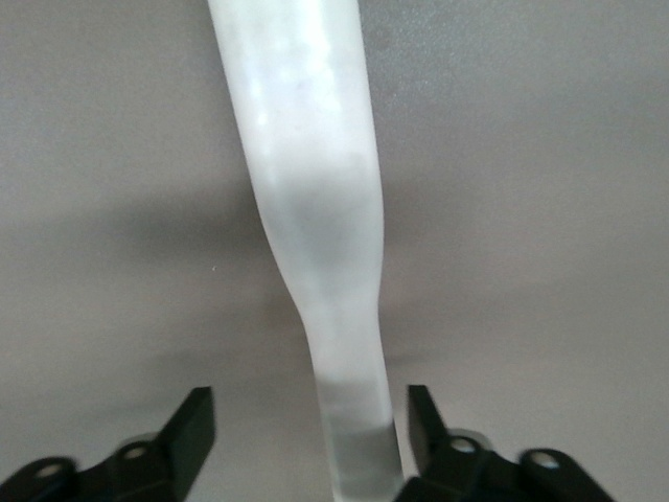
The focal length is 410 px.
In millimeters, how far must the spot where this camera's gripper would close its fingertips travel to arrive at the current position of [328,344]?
42

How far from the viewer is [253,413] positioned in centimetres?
19.3

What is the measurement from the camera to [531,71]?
0.151m

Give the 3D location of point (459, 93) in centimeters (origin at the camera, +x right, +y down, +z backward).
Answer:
(4.6, -6.0, -15.2)

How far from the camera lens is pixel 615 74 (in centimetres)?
15.1

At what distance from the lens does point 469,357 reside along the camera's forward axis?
0.186 meters

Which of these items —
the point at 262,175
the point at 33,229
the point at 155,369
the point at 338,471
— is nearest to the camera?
the point at 262,175

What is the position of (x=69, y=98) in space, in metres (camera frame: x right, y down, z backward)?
(-0.101, -0.058, -0.150)

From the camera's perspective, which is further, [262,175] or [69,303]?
[69,303]

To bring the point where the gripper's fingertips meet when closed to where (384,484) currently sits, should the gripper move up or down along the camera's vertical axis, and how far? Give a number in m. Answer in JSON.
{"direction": "down", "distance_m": 0.025}

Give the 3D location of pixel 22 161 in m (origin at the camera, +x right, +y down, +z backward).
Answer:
(-0.123, -0.036, -0.157)

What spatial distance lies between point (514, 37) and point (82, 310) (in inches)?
8.17

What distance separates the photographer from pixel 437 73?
0.493ft

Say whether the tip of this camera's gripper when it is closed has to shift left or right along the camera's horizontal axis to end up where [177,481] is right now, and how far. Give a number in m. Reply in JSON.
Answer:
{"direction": "left", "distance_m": 0.036}

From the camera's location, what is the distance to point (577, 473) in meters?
0.096

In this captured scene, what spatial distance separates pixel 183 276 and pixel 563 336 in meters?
0.172

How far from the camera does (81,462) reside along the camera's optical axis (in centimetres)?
20.0

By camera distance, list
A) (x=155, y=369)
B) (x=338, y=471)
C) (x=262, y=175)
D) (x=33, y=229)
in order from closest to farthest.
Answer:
1. (x=262, y=175)
2. (x=338, y=471)
3. (x=33, y=229)
4. (x=155, y=369)

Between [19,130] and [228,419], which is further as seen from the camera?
[228,419]

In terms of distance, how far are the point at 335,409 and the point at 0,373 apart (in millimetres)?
161

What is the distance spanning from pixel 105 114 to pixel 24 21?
3.8 cm

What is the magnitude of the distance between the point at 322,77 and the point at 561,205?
0.114m

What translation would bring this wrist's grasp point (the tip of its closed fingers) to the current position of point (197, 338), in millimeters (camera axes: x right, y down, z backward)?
(-52, -21, -17)

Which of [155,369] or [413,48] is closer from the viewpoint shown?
[413,48]

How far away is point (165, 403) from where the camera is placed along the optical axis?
19.1cm

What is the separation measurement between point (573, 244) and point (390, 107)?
0.097m

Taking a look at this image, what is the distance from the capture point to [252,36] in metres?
0.110
